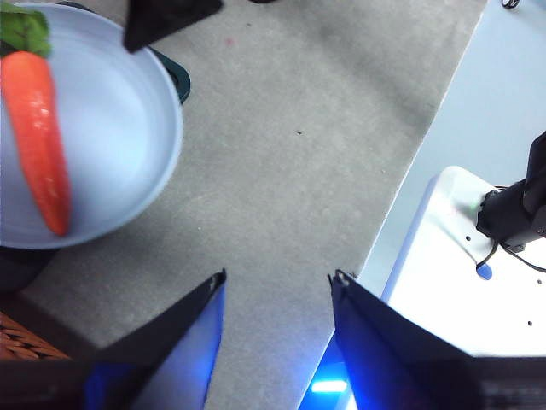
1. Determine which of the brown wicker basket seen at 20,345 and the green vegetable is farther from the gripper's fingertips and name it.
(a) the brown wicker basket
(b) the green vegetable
b
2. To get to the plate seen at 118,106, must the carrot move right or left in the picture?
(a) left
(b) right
b
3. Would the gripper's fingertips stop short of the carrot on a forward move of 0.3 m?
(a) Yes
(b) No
b
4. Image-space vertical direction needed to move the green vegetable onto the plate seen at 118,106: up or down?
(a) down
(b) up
a
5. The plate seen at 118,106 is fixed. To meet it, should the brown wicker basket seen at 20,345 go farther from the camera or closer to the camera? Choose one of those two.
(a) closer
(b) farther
b
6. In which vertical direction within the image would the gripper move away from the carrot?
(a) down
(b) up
a
